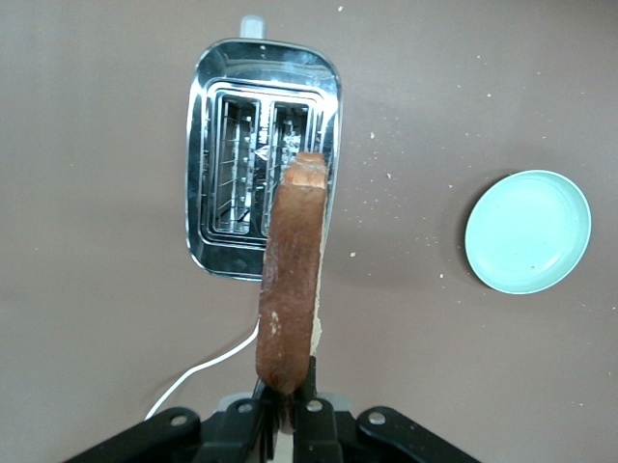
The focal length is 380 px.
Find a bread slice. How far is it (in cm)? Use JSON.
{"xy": [293, 256], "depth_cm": 11.8}
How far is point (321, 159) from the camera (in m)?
0.158
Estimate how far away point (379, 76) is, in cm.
53.6
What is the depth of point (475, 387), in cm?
66.0
